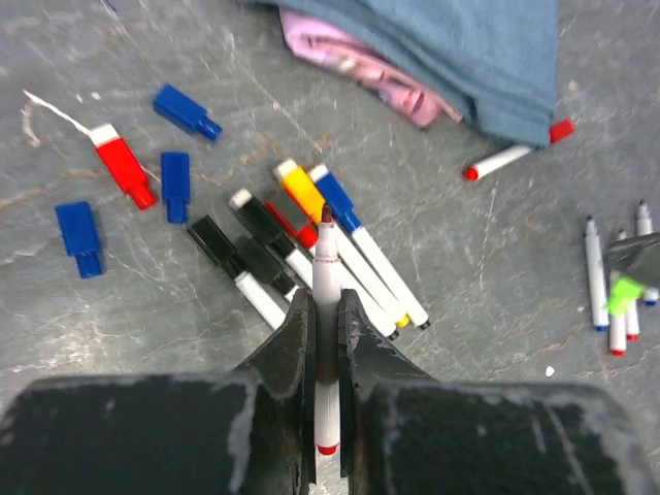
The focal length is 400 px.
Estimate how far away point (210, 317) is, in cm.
19.9
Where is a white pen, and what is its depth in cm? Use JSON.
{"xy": [592, 239], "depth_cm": 29.8}
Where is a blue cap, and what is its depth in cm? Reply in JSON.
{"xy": [76, 226], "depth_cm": 17.3}
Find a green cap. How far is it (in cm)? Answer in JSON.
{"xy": [626, 291], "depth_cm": 20.3}
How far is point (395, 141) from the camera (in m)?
0.25
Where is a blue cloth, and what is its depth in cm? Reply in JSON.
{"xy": [485, 54], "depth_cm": 23.7}
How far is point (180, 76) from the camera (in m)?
0.21
